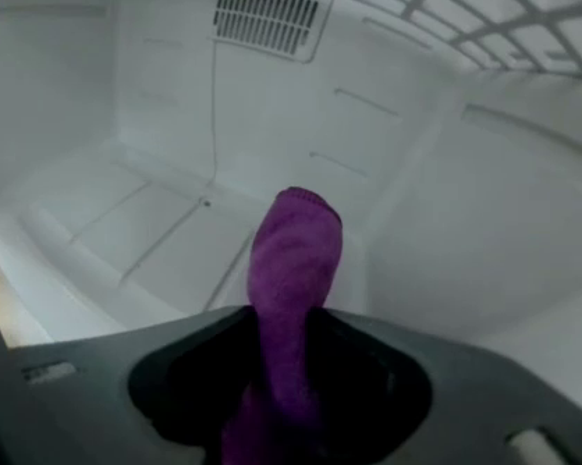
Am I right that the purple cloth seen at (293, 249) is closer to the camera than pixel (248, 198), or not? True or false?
true

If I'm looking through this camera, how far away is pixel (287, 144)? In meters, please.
about 0.174 m

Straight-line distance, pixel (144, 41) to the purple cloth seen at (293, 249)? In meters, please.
about 0.244 m

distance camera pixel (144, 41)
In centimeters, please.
about 12.9 cm

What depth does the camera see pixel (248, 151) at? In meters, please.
about 0.184 m

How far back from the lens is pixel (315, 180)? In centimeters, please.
about 18.9 cm

